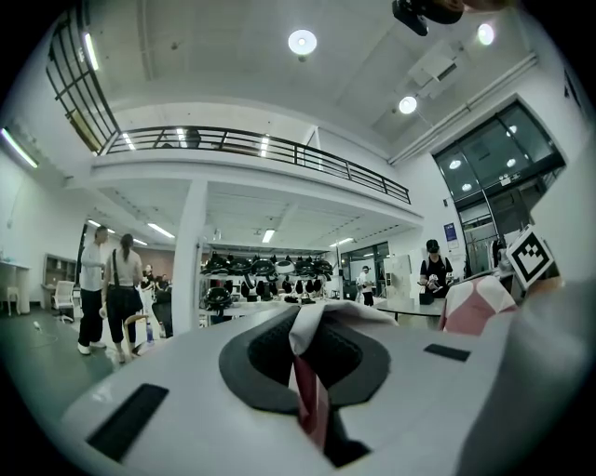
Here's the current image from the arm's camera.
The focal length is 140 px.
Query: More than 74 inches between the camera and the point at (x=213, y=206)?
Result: yes
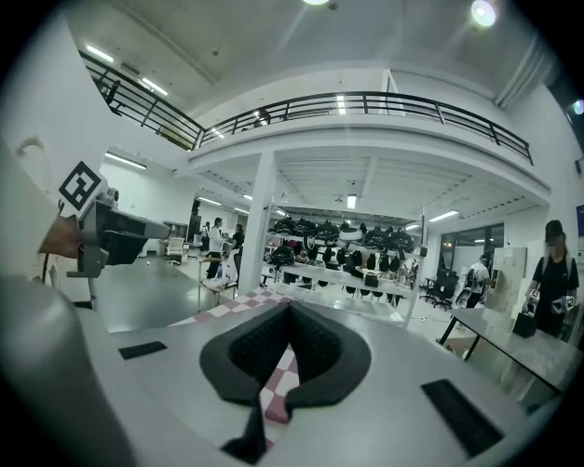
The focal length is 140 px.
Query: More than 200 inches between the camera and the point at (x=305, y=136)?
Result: no
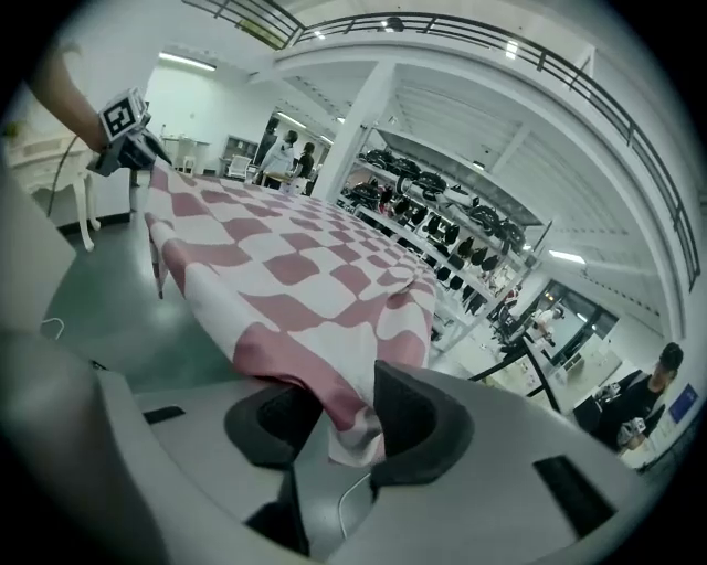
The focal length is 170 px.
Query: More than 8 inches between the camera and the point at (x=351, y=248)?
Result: yes
